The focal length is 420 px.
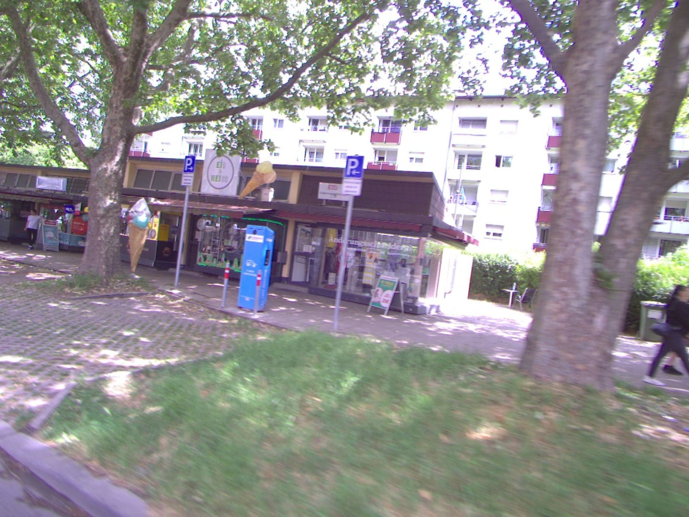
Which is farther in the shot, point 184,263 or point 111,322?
point 184,263

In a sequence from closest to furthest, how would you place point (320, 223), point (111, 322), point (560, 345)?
point (560, 345), point (111, 322), point (320, 223)

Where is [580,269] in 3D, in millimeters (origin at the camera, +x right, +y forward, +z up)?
(2442, 4387, -112)

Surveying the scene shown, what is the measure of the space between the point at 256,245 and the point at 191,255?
8.03 meters

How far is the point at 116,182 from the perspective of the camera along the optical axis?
10321 millimetres

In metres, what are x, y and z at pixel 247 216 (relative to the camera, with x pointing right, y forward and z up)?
(-3.15, 13.92, 1.33)

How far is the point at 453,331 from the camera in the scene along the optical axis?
9.73 m

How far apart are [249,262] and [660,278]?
12.2 meters

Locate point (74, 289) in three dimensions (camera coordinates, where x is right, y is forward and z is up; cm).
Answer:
(-592, 929, -65)

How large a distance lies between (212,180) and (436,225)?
778 cm

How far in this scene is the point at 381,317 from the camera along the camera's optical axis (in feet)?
34.3

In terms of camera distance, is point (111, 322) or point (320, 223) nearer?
point (111, 322)

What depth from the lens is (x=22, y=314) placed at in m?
6.79

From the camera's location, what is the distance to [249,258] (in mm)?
9364

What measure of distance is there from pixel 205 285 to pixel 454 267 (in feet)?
32.2

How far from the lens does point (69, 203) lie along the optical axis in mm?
19967

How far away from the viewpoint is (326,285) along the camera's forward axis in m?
16.1

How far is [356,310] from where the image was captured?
1106 cm

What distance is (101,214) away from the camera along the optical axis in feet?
33.0

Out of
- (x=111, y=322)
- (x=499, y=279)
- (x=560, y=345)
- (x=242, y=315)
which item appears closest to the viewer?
(x=560, y=345)

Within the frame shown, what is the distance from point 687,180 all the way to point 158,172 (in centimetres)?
1690

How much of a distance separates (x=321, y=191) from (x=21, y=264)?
10288 mm
